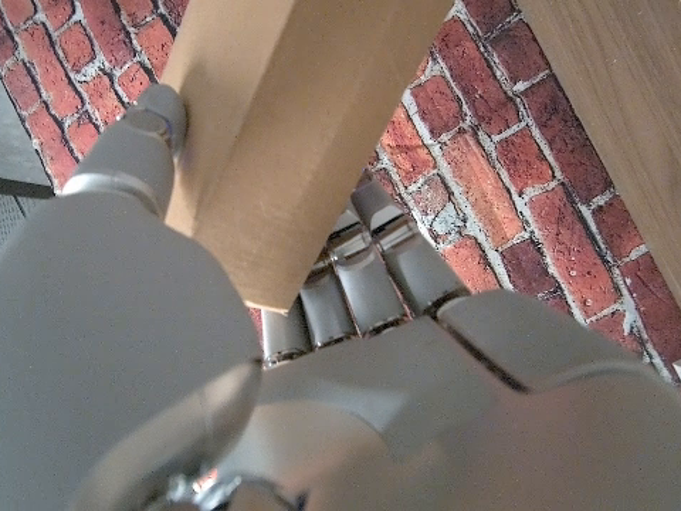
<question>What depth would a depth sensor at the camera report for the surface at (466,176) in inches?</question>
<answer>21.2 inches.</answer>
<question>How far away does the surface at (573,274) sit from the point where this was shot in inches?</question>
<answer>21.8 inches.</answer>
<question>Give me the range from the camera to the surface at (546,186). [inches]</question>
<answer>21.4 inches.</answer>
